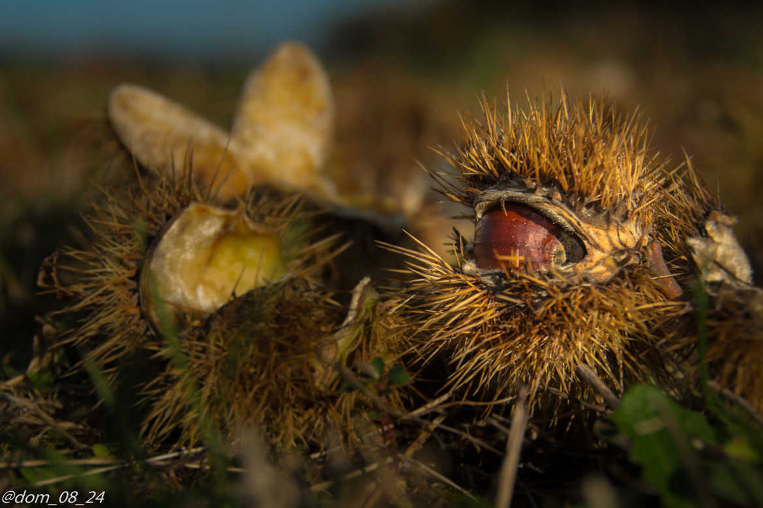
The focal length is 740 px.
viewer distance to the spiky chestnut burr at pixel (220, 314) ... 157 mm
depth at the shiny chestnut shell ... 153 mm
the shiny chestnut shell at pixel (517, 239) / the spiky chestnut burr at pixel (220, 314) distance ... 64 mm
